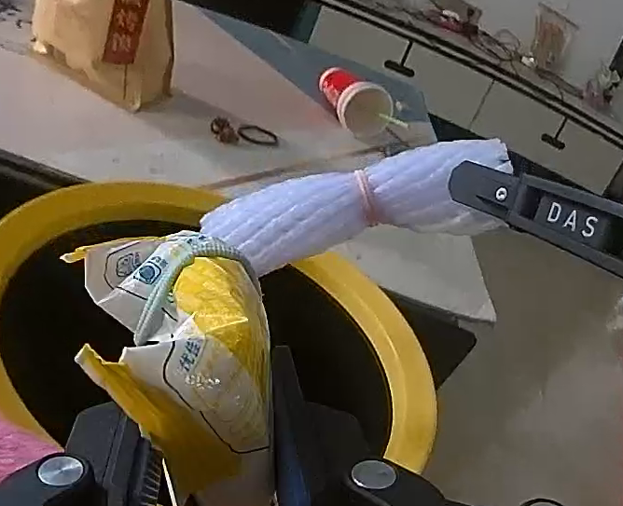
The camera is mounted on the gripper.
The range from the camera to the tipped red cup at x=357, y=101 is 778 mm.
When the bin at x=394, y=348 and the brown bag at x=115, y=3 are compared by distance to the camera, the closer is the bin.
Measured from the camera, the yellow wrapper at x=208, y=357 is 86 mm away.
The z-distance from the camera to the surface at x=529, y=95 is 1806 mm.
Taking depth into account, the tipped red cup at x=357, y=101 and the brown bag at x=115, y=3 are 360 mm apart.
